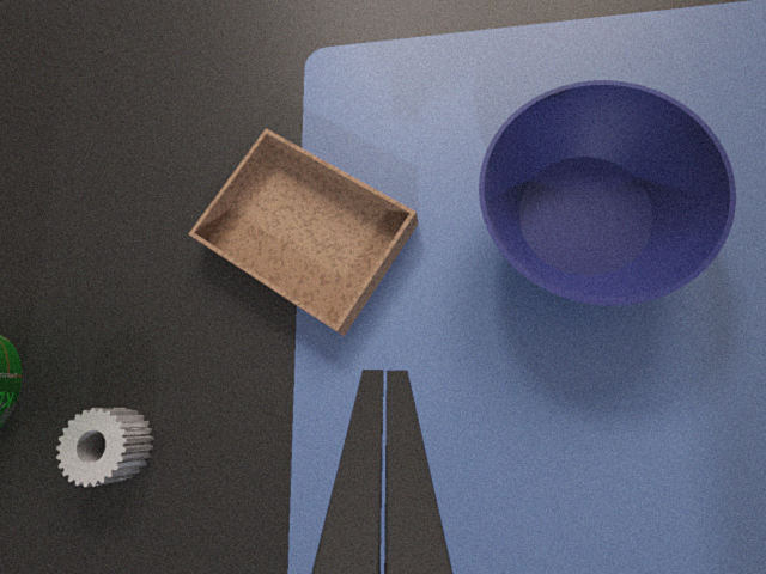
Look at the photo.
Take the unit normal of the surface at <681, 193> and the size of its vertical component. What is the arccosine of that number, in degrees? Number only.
56
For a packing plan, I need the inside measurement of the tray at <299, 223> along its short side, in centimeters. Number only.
6.2
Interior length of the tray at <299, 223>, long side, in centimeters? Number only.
8.7
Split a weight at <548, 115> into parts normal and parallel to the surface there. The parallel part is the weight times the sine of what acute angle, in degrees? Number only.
62
